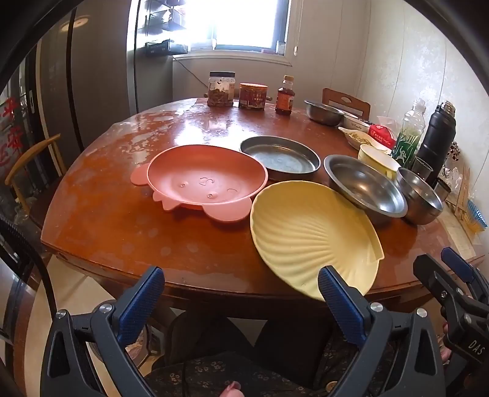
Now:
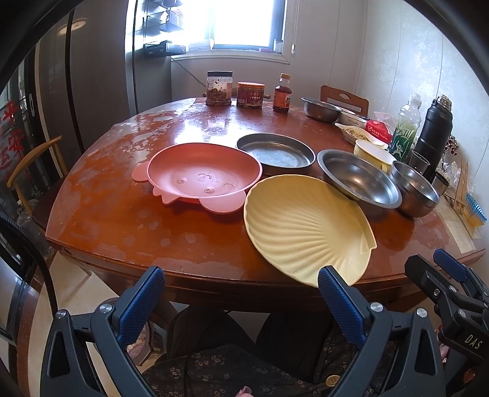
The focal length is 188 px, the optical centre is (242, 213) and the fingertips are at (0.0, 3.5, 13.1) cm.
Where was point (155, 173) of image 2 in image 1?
[155, 177]
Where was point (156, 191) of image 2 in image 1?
[156, 196]
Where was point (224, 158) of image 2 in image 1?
[227, 161]
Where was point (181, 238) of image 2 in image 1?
[183, 247]
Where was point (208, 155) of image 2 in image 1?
[211, 158]
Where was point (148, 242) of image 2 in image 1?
[147, 250]
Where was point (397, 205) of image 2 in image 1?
[403, 214]
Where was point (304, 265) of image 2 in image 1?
[310, 277]
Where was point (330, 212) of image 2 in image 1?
[336, 220]
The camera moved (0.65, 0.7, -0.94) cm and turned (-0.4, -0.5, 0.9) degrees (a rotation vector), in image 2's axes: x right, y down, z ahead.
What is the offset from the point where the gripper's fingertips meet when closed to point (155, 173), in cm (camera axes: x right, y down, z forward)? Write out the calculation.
In image 1: (155, 177)
Lens distortion: small
Corrected for the turn = (155, 177) rotated by (0.4, 0.5, -0.9) degrees = (156, 177)
Disparity in y = 177 - 173 = 4 px, too small to triangulate
Depth: about 22.5 cm
Right of the camera: about -11.5 cm
Down from the camera: about -5.2 cm
Offset = (right, down, depth) - fingertips = (-11.5, -5.2, 22.5) - (0.0, 3.5, 13.1) = (-11.5, -8.7, 9.4) cm
Between the fingers? no
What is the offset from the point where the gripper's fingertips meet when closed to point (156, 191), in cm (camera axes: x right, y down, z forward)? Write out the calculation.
In image 1: (156, 196)
Lens distortion: small
Corrected for the turn = (156, 196) rotated by (0.4, 0.5, -0.9) degrees = (158, 196)
Disparity in y = 196 - 191 = 5 px, too small to triangulate
Depth: about 18.8 cm
Right of the camera: about -9.4 cm
Down from the camera: about -2.4 cm
Offset = (right, down, depth) - fingertips = (-9.4, -2.4, 18.8) - (0.0, 3.5, 13.1) = (-9.4, -5.9, 5.7) cm
Between the fingers? no
